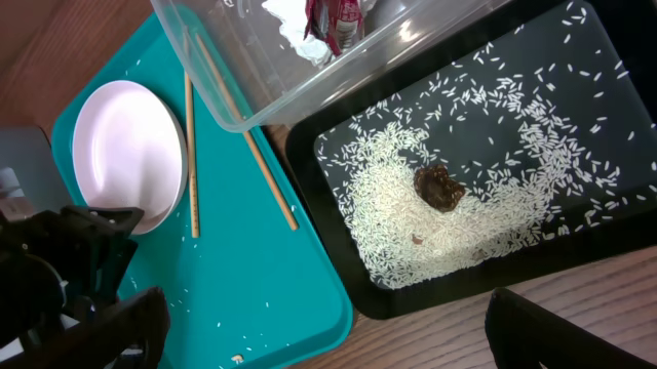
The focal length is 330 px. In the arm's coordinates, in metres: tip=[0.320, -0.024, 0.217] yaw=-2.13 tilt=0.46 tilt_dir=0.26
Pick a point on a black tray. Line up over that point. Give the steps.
Black tray: at (626, 235)
Spot straight below the gripper: (410, 195)
Offset right in the image: about 0.154 m
Offset up in the image: about -0.017 m
Image right, in the arm's axes = (cos(yaw), sin(yaw)) = (cos(-2.13), sin(-2.13)) = (-0.531, -0.848)
Image up, in the arm's axes = (-sin(yaw), cos(yaw)) = (0.848, -0.531)
Move = offset right * image right + offset up * image up = 0.154 * (-0.531, -0.848) + (-0.017) * (0.848, -0.531) = (-0.096, -0.122) m
Goal = tip + move = (0.320, -0.024) + (-0.096, -0.122) = (0.224, -0.146) m
Distance to move = sqrt((-0.096)^2 + (-0.122)^2) = 0.155 m
Already lined up (within 0.02 m)? 0.155 >= 0.02, so no
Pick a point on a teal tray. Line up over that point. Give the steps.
Teal tray: at (247, 280)
Spot straight below the gripper: (410, 195)
Offset right in the image: about -0.174 m
Offset up in the image: about -0.108 m
Image right, in the arm's axes = (cos(yaw), sin(yaw)) = (cos(-2.13), sin(-2.13)) = (-0.531, -0.848)
Image up, in the arm's axes = (-sin(yaw), cos(yaw)) = (0.848, -0.531)
Move = offset right * image right + offset up * image up = -0.174 * (-0.531, -0.848) + (-0.108) * (0.848, -0.531) = (0.001, 0.205) m
Goal = tip + move = (0.320, -0.024) + (0.001, 0.205) = (0.321, 0.181) m
Distance to move = sqrt(0.001^2 + 0.205^2) = 0.205 m
Already lined up (within 0.02 m)? 0.205 >= 0.02, so no
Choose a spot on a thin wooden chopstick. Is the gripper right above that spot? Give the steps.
Thin wooden chopstick: at (261, 162)
Spot straight below the gripper: (410, 195)
Offset right in the image: about -0.153 m
Offset up in the image: about 0.026 m
Image right, in the arm's axes = (cos(yaw), sin(yaw)) = (cos(-2.13), sin(-2.13)) = (-0.531, -0.848)
Image up, in the arm's axes = (-sin(yaw), cos(yaw)) = (0.848, -0.531)
Move = offset right * image right + offset up * image up = -0.153 * (-0.531, -0.848) + 0.026 * (0.848, -0.531) = (0.103, 0.116) m
Goal = tip + move = (0.320, -0.024) + (0.103, 0.116) = (0.423, 0.092) m
Distance to move = sqrt(0.103^2 + 0.116^2) = 0.155 m
Lined up (within 0.02 m)? 0.155 >= 0.02, so no
